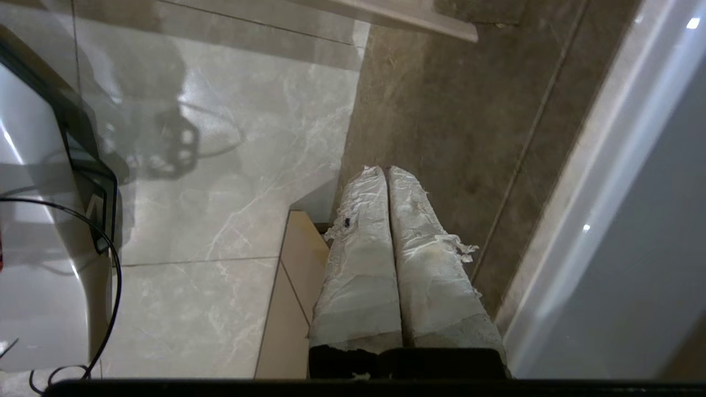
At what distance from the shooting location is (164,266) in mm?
901

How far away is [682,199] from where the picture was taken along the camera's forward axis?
42.3 centimetres

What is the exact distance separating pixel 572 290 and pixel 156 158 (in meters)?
0.815

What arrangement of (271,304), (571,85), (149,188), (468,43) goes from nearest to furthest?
(571,85) < (468,43) < (149,188) < (271,304)

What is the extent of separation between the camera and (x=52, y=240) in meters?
0.545

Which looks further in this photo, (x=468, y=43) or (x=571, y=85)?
(x=468, y=43)

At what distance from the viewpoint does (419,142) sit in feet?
2.187

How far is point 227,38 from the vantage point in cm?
71.0

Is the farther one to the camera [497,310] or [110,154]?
[110,154]

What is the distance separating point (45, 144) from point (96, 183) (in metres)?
0.093

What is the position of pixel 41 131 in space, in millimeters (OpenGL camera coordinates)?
(-423, 92, -477)

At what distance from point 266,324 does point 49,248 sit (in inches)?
26.84

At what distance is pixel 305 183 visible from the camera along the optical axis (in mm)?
944

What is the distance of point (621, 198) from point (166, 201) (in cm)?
85.9

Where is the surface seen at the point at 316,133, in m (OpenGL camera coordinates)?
(-0.091, 0.163, -0.884)

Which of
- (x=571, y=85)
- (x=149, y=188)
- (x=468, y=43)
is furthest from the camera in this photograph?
(x=149, y=188)

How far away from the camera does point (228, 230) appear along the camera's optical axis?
923 millimetres

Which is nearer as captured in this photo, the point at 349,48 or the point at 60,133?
the point at 60,133

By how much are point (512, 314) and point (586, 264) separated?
0.122 m

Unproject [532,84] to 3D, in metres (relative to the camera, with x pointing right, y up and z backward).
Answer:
(0.232, 0.149, -0.457)

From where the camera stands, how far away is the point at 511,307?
1.673ft

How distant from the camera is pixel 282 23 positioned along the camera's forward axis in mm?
738

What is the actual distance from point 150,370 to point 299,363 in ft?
1.672
